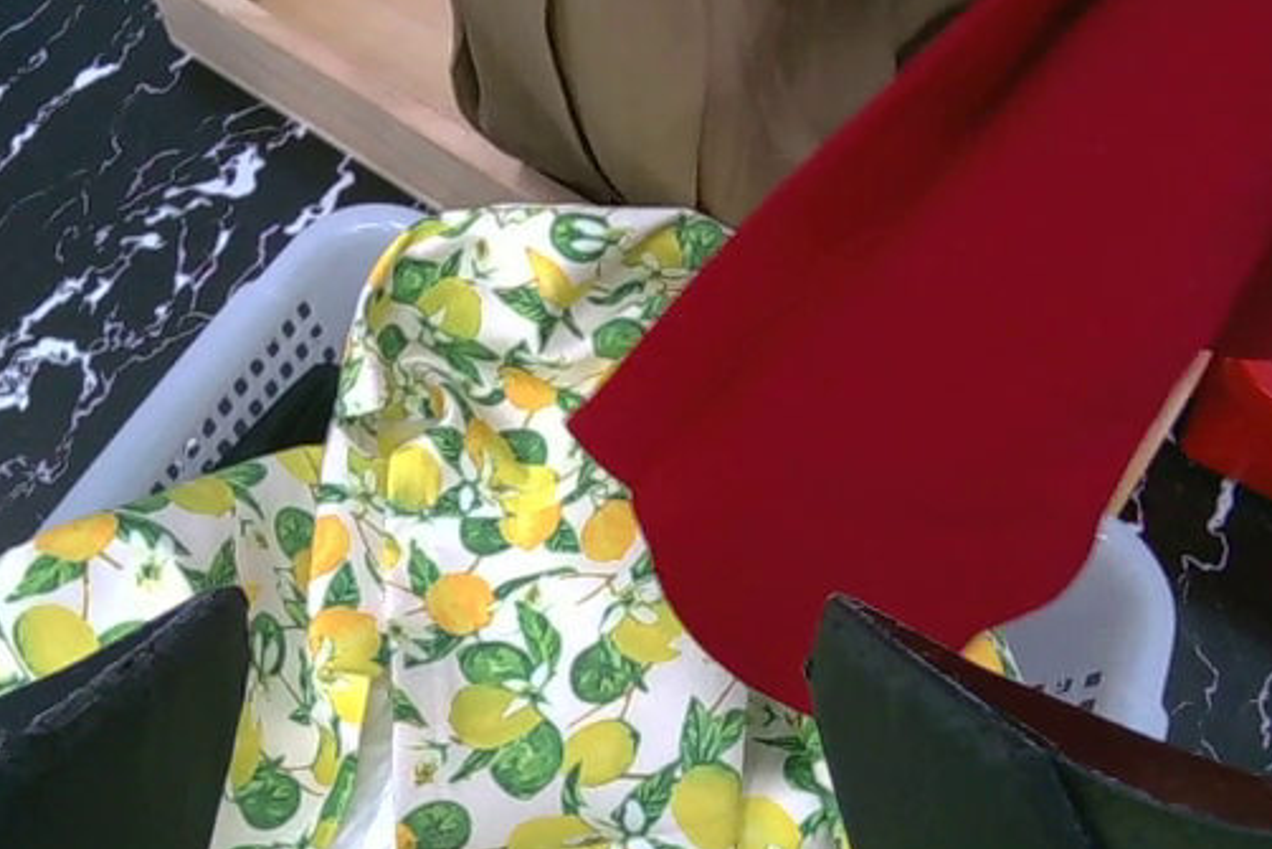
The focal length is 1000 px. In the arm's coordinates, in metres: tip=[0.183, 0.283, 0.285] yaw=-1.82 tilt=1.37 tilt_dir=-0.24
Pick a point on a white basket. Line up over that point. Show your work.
White basket: at (285, 325)
Spot straight below the gripper: (537, 794)
Error right in the picture ≈ -0.100 m
Error up in the picture ≈ 0.189 m
Picture right, in the arm's axes = (cos(yaw), sin(yaw)) = (cos(-1.82), sin(-1.82)) = (-0.247, -0.969)
Picture up, in the arm's axes = (-sin(yaw), cos(yaw)) = (0.969, -0.247)
Move = error right × picture right + error up × picture up = -0.100 × (-0.247, -0.969) + 0.189 × (0.969, -0.247) = (0.208, 0.050) m
Target = tip + move = (0.183, 0.283) + (0.208, 0.050) = (0.391, 0.333) m
Distance to move = √(0.208² + 0.050²) = 0.214 m
Lined up before moving (within 0.02 m)? 0.214 ≥ 0.02, so no
